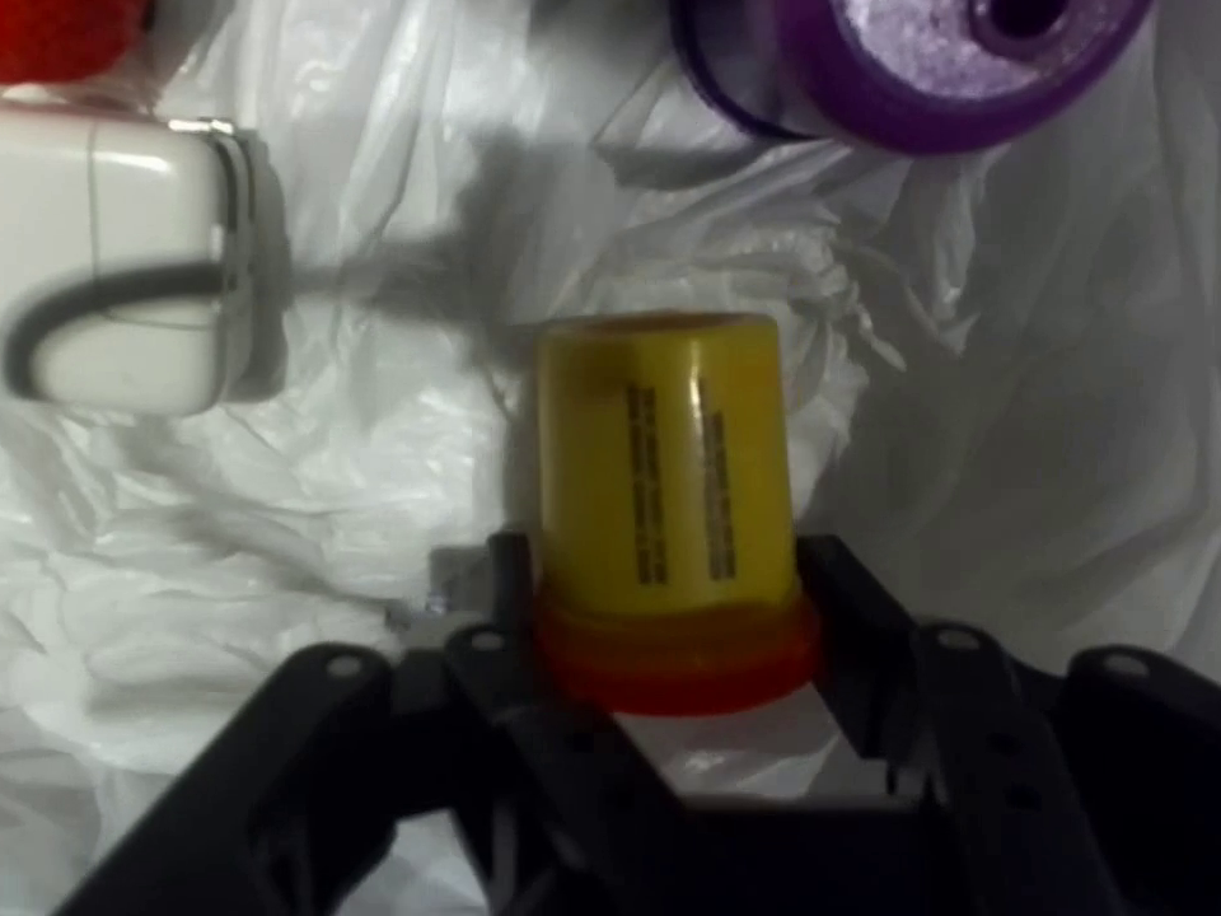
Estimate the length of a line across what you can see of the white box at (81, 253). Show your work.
True span ≈ 4.4 cm
Edge pixels: (72, 406), (90, 114)
Span in pixels = sqrt((90 - 72)^2 + (406 - 114)^2) = 293 px
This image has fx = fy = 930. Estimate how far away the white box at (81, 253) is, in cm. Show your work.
Depth = focal length * true span / span in pixels = 930 * 4.4 / 293 = 14.0 cm
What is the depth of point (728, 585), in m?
0.135
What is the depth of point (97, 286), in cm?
14.0
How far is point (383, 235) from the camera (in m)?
0.162
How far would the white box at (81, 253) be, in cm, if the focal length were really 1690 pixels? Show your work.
Depth = focal length * true span / span in pixels = 1690 * 4.4 / 293 = 25.4 cm
